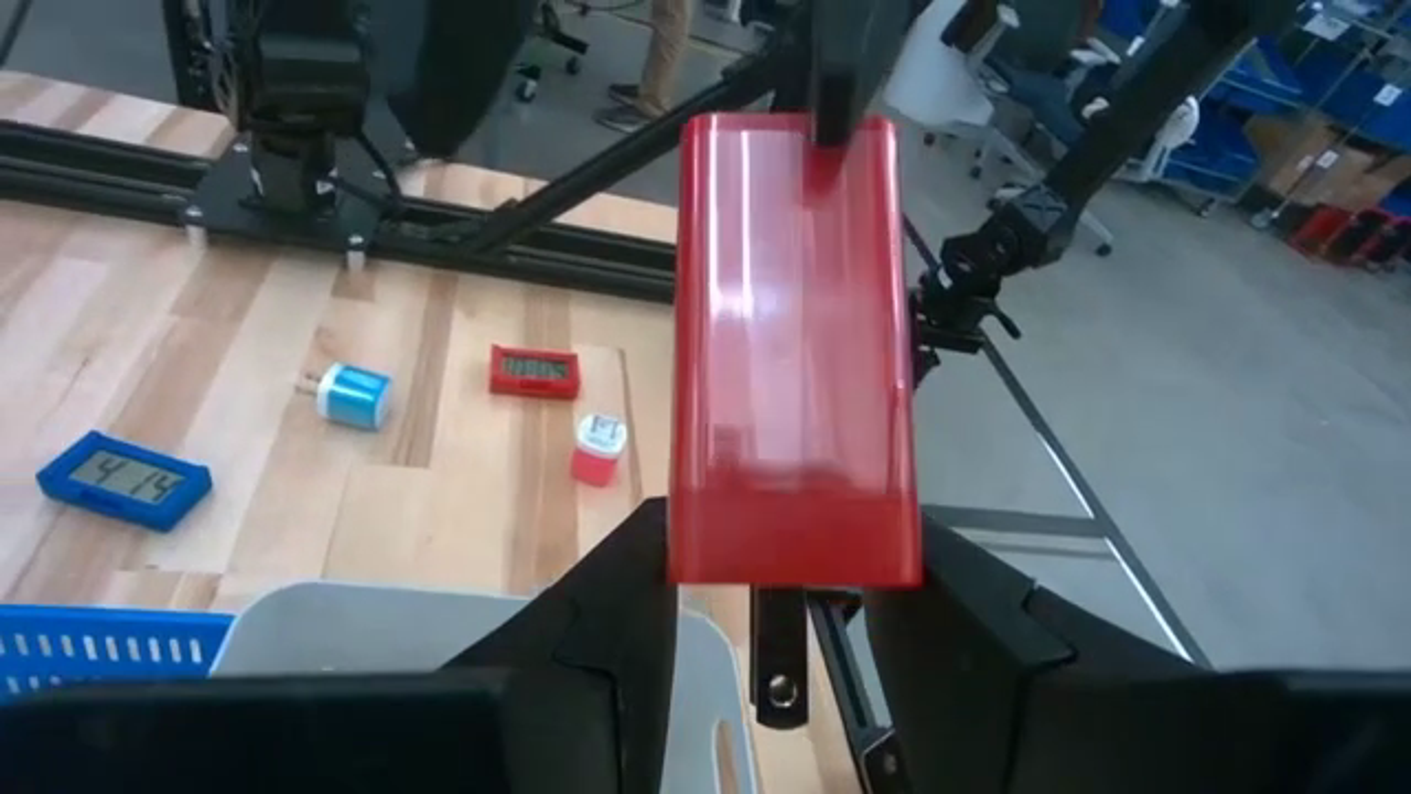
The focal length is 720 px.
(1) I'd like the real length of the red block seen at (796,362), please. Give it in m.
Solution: 0.052 m.
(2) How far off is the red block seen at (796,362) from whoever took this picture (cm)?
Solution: 7.5 cm.
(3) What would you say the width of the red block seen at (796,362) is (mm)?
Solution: 25 mm.
